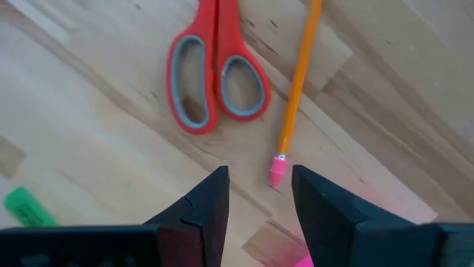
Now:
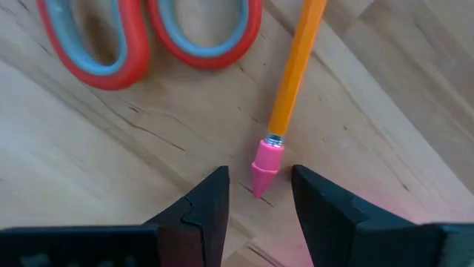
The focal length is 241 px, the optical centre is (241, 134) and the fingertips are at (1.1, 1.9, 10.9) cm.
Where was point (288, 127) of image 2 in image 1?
[288, 148]
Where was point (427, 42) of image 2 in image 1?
[359, 100]
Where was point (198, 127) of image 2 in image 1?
[240, 151]
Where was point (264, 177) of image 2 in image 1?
[277, 176]
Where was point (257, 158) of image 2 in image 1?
[272, 166]
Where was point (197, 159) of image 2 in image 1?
[240, 169]
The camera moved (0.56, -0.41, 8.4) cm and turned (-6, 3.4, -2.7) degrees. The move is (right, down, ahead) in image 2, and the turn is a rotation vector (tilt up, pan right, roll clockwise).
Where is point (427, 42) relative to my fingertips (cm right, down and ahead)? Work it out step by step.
Same point in image 1: (359, 100)
Lens distortion: small
Corrected for the turn = (359, 100) rotated by (6, -3.4, 2.7) degrees = (346, 80)
Parallax in x = 346 - 427 = -81 px
Pixels from centre = 346 - 241 = 105 px
Depth = (focal length * move right - pixels from centre * move ahead) / parallax = (241 * 0.56 - 105 * 8.4) / (-81) = (134.96 - 882) / (-81) = -747.04 / (-81) = 9.2 cm
Right of the camera = (x - centre x) * depth / focal length = (427 - 241) * 9.2 / 241 = 7.1 cm
Down from the camera = (y - centre y) * depth / focal length = (42 - 134) * 9.2 / 241 = -3.5 cm
From the fingertips = (right, down, depth) - fingertips = (7.1, -3.5, 9.2) - (1.1, 1.9, 10.9) = (6.0, -5.4, -1.7) cm
If I closed now, would that point be between the fingertips? no
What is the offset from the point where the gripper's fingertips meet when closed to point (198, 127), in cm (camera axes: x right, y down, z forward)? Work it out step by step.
Same point in image 1: (240, 151)
Lens distortion: small
Corrected for the turn = (240, 151) rotated by (6, -3.4, 2.7) degrees = (225, 125)
Parallax in x = 225 - 198 = 27 px
Pixels from centre = 225 - 241 = -16 px
Depth = (focal length * move right - pixels from centre * move ahead) / parallax = (241 * 0.56 - (-16) * 8.4) / 27 = (134.96 - (-134.4)) / 27 = 269.36 / 27 = 10.0 cm
Right of the camera = (x - centre x) * depth / focal length = (198 - 241) * 10.0 / 241 = -1.8 cm
Down from the camera = (y - centre y) * depth / focal length = (127 - 134) * 10.0 / 241 = -0.3 cm
From the fingertips = (right, down, depth) - fingertips = (-1.8, -0.3, 10.0) - (1.1, 1.9, 10.9) = (-2.9, -2.2, -0.9) cm
If I closed now, would that point be between the fingertips? no
